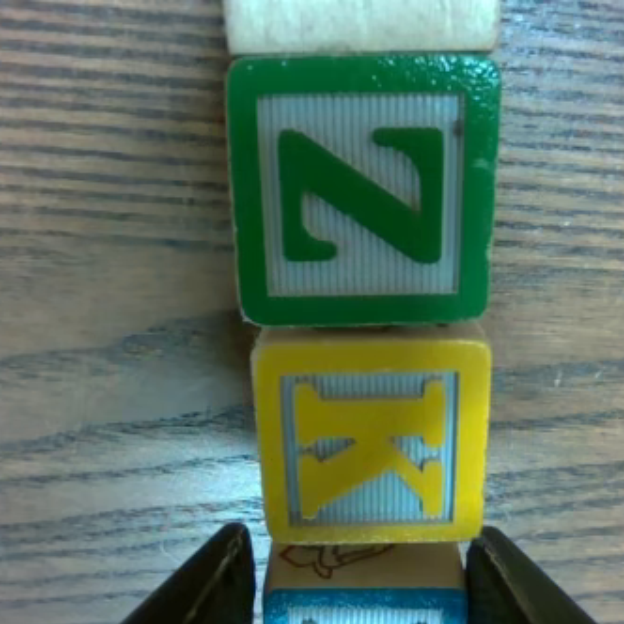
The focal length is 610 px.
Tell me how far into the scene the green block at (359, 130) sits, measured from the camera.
6.7 cm.
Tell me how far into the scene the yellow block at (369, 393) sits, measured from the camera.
7.7 cm.
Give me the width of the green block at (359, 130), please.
3.0 cm.
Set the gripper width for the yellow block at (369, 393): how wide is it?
2.9 cm.
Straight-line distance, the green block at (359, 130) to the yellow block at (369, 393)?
3.2 cm.
